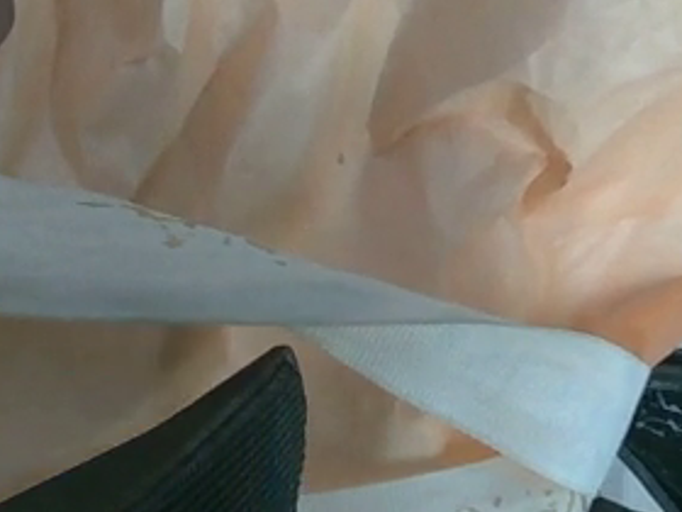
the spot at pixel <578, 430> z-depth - 17 cm
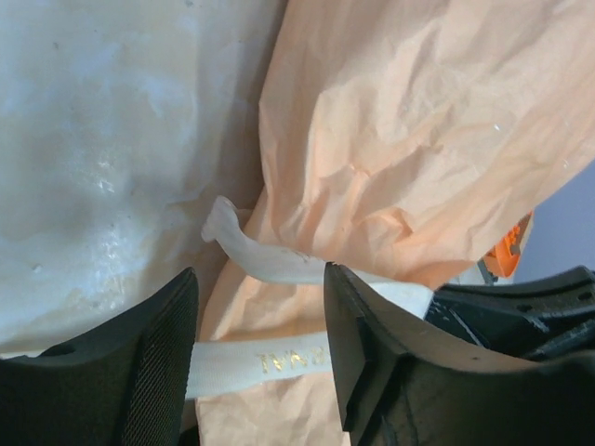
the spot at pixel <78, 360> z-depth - 6 cm
